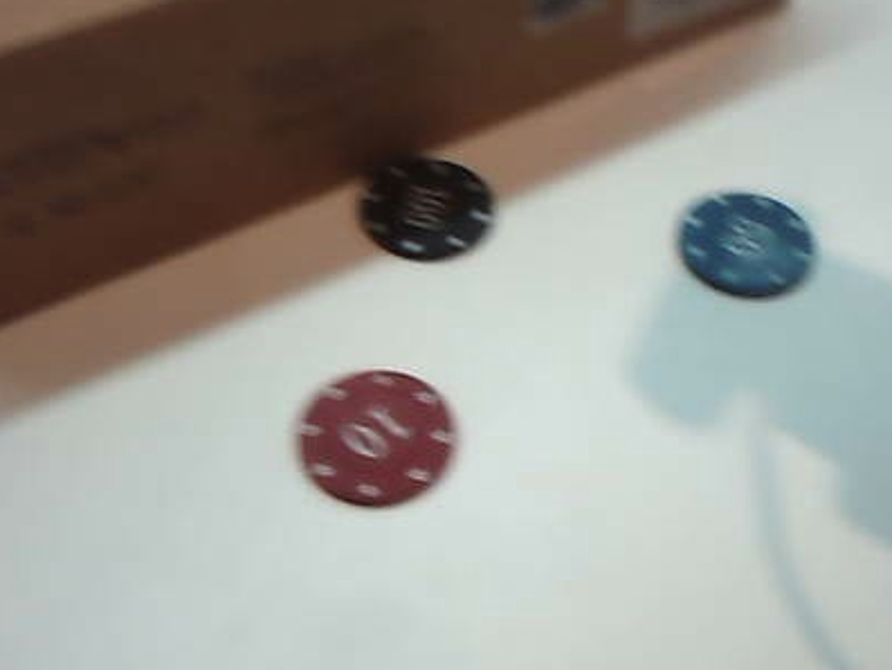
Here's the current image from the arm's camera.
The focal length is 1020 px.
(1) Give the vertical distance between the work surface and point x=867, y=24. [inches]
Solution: 0.0 in.
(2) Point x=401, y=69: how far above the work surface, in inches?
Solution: 1.2 in.
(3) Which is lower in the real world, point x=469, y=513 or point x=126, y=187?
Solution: Point x=469, y=513.
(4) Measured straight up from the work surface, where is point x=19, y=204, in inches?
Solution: 1.2 in.
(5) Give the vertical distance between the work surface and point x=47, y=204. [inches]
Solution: 1.1 in.
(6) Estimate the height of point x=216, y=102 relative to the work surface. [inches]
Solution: 1.5 in.
